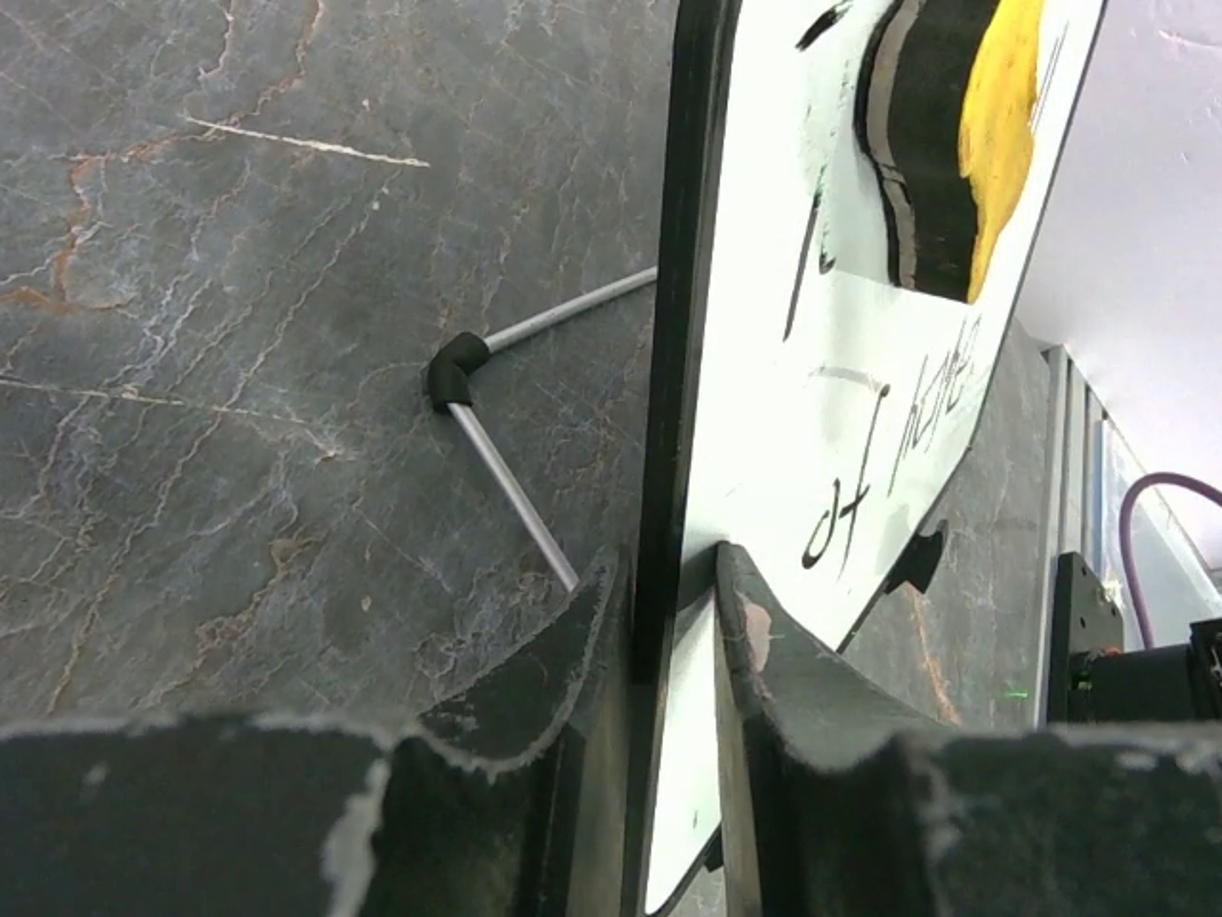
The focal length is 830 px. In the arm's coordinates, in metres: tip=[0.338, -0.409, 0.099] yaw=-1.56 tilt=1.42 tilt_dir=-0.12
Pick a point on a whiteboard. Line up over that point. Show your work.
Whiteboard: at (823, 396)
Going straight down, the gripper lands at: (447, 659)
Offset right in the image ≈ 0.020 m
Offset up in the image ≈ 0.034 m
Image right, in the arm's axes = (cos(yaw), sin(yaw)) = (cos(-1.56), sin(-1.56)) = (0.011, -1.000)
Image up, in the arm's axes = (-sin(yaw), cos(yaw)) = (1.000, 0.011)
Move = offset right × image right + offset up × image up = 0.020 × (0.011, -1.000) + 0.034 × (1.000, 0.011) = (0.034, -0.020) m
Target = tip + move = (0.338, -0.409) + (0.034, -0.020) = (0.372, -0.429) m
Distance to move = √(0.034² + (-0.020)²) = 0.039 m
Lined up to begin with (within 0.02 m)? 0.039 ≥ 0.02, so no
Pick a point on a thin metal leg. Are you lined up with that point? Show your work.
Thin metal leg: at (459, 409)
Going straight down, the gripper lands at: (447, 659)
Offset right in the image ≈ -0.008 m
Offset up in the image ≈ 0.068 m
Image right, in the arm's axes = (cos(yaw), sin(yaw)) = (cos(-1.56), sin(-1.56)) = (0.011, -1.000)
Image up, in the arm's axes = (-sin(yaw), cos(yaw)) = (1.000, 0.011)
Move = offset right × image right + offset up × image up = -0.008 × (0.011, -1.000) + 0.068 × (1.000, 0.011) = (0.068, 0.009) m
Target = tip + move = (0.338, -0.409) + (0.068, 0.009) = (0.406, -0.400) m
Distance to move = √(0.068² + 0.009²) = 0.069 m
Lined up (within 0.02 m)? 0.069 ≥ 0.02, so no
